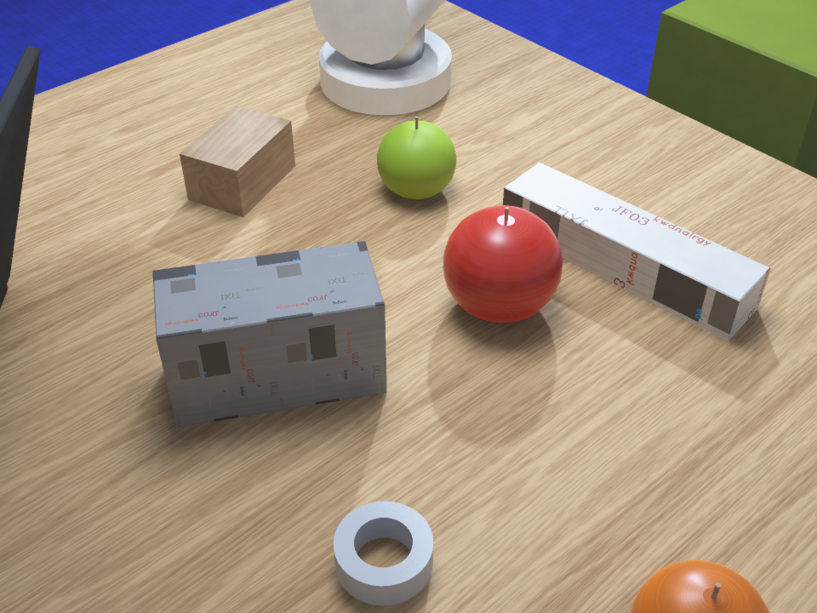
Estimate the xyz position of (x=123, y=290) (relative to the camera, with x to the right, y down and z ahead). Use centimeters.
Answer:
(-20.7, -1.1, 72.0)

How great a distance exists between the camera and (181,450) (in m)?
0.609

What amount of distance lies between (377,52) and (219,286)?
34.0 cm

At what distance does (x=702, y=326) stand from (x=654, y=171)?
19.2 centimetres

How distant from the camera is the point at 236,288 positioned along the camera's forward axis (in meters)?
0.602

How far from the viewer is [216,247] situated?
2.482 ft

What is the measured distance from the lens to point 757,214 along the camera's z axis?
787mm

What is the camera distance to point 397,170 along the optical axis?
0.767 m

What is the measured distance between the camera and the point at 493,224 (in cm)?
65.5

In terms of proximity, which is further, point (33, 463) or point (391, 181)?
point (391, 181)

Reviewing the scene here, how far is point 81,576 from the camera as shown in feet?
1.784

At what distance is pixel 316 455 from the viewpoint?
607 mm

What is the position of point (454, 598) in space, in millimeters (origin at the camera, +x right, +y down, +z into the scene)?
(25, 157, 533)

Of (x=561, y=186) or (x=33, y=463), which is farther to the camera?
(x=561, y=186)

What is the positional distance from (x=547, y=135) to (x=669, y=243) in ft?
0.699

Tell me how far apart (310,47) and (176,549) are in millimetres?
590

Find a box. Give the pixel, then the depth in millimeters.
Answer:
(643, 252), 690 millimeters

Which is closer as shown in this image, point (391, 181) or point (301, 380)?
point (301, 380)
